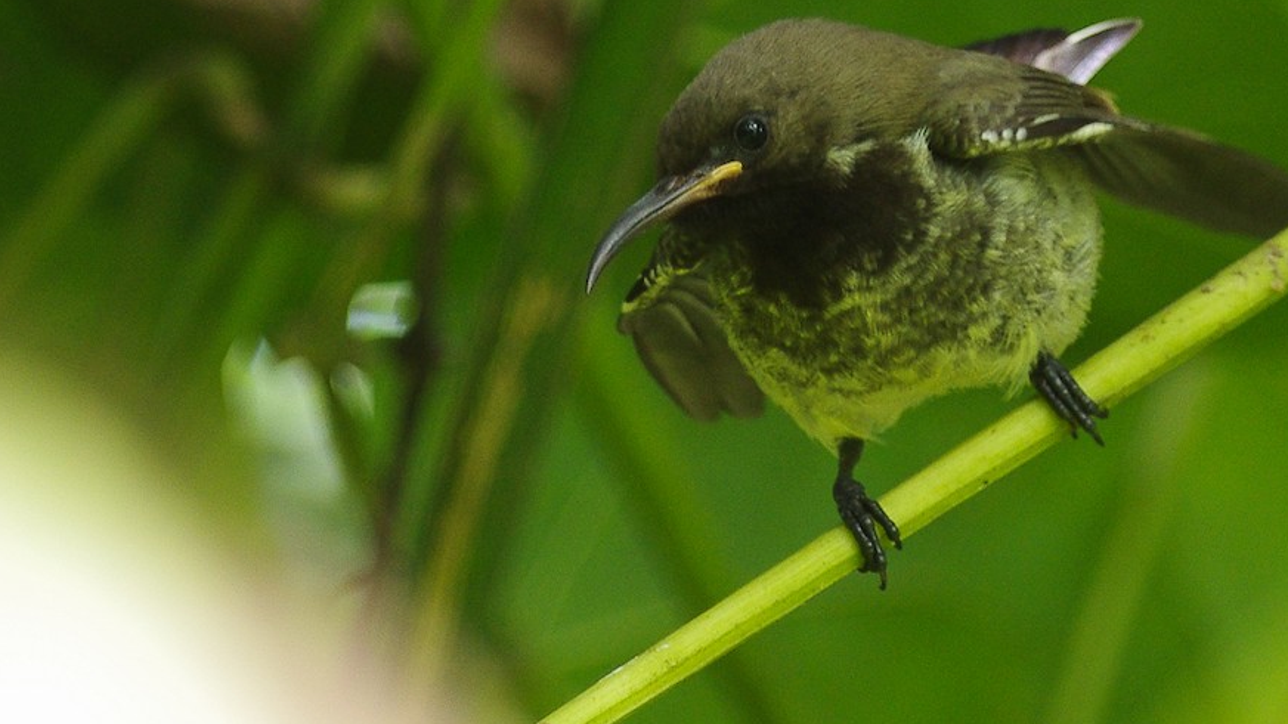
distance camera the bird
A rough figure will do. Tell me briefly.
Answer:
Depth: 281 mm.
how far apart pixel (1211, 87) and the bird at (898, 226)
A rough figure will do. Tell me briefly.
Answer:
About 61 mm apart.
Find the distance between pixel (746, 492) and the camera. A rough figure will do. Tell me briefly.
Answer:
Around 341 mm.
How far from the camera would you say pixel (751, 451) is? A rough figure will do. Tell me briefly.
Answer:
It's about 341 mm away.
Is pixel (829, 293) out past 600 mm from the camera? Answer yes or no.
Answer:
no
What is the direct line distance between pixel (746, 492) and pixel (829, 293)? A rough figure will do. Tell me briefly.
Answer:
Somewhere around 62 mm.
